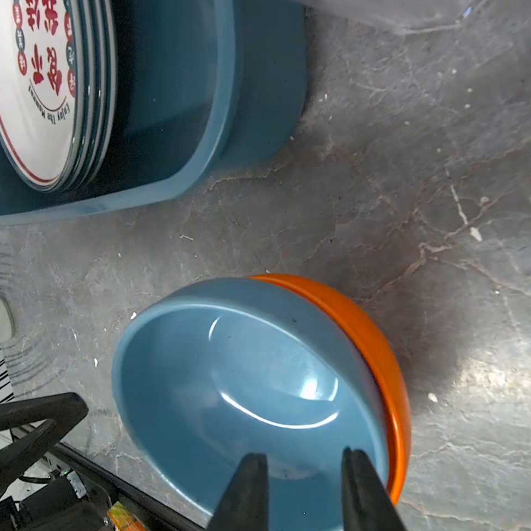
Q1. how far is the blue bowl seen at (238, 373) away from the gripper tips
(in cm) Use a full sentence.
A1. The blue bowl seen at (238, 373) lies roughly 9.8 cm from the fingertips.

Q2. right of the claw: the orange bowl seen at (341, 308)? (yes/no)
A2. Yes

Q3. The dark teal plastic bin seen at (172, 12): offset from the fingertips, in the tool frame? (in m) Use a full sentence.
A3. The hand-frame displacement from the fingertips to the dark teal plastic bin seen at (172, 12) is 0.075 m to the left, 0.110 m up and 0.203 m forward.

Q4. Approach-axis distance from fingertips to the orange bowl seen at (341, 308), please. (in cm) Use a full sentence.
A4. The forward distance from the fingertips along the gripper's pointing direction to the orange bowl seen at (341, 308) is 5.4 cm.

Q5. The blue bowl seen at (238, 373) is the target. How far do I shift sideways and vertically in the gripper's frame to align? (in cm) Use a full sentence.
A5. To center the blue bowl seen at (238, 373) on the tool axis, the gripper moves 3.0 cm to the left and 4.6 cm down.

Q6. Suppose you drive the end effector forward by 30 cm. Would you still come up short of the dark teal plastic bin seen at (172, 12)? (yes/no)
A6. No

